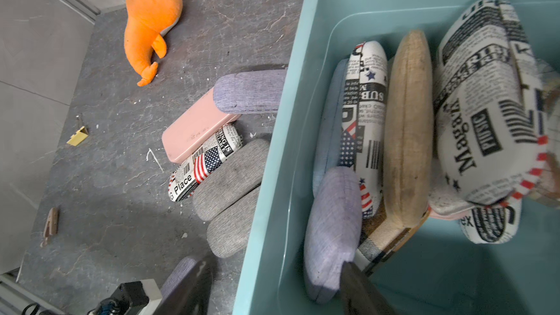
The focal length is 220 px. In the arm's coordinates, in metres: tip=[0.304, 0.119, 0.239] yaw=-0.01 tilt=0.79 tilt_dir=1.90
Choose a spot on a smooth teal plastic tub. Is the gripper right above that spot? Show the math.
Smooth teal plastic tub: at (516, 289)
Going straight down, the gripper lands at: (314, 244)
Gap right in the picture: about 0.163 m
Gap up in the picture: about -0.034 m
Picture right, in the arm's axes = (cos(yaw), sin(yaw)) = (cos(-0.01), sin(-0.01)) = (1.000, -0.010)
Picture up, in the arm's axes = (-sin(yaw), cos(yaw)) = (0.010, 1.000)
Move = gap right * picture right + gap up * picture up = 0.163 * (1.000, -0.010) + (-0.034) * (0.010, 1.000) = (0.163, -0.036) m
Goal = tip + move = (0.304, 0.119) + (0.163, -0.036) = (0.467, 0.083) m
Distance to move = sqrt(0.163^2 + (-0.036)^2) = 0.167 m
Lined up (within 0.02 m)? 0.167 >= 0.02, so no
